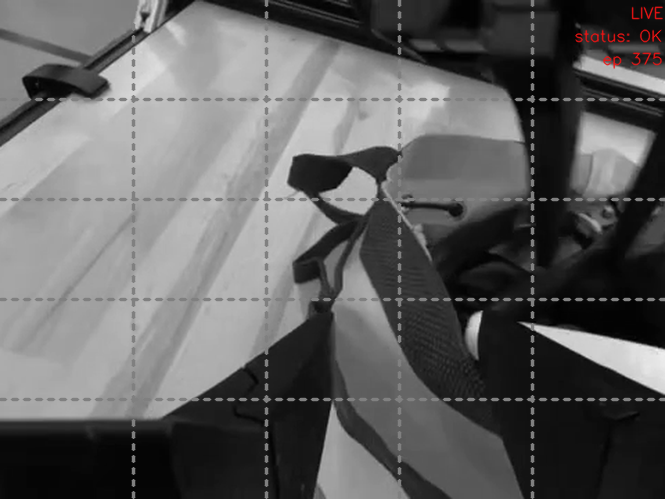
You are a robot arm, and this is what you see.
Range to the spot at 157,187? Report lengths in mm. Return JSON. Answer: {"value_mm": 328}
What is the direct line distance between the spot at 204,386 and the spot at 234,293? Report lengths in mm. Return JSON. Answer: {"value_mm": 61}
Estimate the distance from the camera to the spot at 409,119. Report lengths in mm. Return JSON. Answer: {"value_mm": 446}
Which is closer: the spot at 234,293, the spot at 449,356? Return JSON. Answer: {"value": "spot at 449,356"}
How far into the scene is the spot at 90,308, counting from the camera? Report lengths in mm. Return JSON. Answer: {"value_mm": 258}
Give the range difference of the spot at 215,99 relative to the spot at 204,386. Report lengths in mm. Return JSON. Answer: {"value_mm": 174}
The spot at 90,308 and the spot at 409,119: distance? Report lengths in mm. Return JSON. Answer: {"value_mm": 326}
